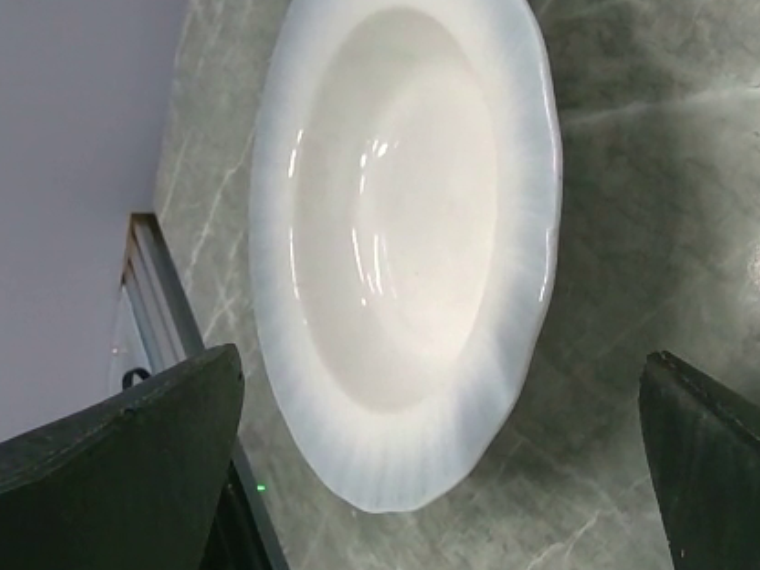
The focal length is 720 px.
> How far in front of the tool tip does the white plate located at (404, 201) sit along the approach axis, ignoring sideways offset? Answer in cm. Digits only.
9.9
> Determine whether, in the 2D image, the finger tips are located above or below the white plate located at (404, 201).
below
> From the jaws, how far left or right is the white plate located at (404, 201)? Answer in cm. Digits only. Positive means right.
-1.5
